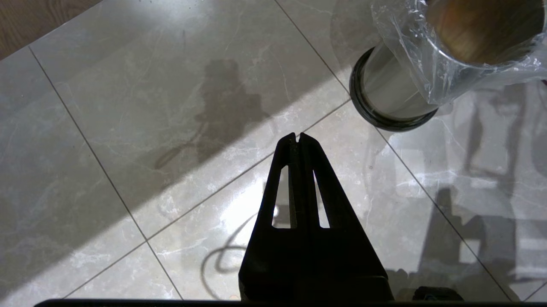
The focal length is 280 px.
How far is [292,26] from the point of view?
73.2 cm

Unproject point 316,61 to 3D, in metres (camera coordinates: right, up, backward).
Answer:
(0.107, 0.252, -0.716)

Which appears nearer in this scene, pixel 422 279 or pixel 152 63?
pixel 422 279

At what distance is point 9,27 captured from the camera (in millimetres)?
729

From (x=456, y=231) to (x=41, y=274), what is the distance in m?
0.963

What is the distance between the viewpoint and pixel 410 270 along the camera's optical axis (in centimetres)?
62.8

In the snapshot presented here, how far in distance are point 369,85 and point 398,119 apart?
0.356 ft

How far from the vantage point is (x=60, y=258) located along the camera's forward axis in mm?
634

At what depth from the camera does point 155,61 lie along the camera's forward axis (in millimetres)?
711

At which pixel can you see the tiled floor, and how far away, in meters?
(127, 106), 0.688 meters

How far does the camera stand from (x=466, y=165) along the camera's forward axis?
2.188 ft

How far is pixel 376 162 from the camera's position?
0.670 metres

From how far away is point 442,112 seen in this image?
2.257 ft

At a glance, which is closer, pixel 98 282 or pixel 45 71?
pixel 98 282

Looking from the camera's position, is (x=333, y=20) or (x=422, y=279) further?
(x=333, y=20)

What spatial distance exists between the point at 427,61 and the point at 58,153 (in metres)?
0.806

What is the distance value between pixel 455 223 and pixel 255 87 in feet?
1.904

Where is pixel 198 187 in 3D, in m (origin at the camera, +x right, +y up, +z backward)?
(-0.182, -0.067, -0.656)
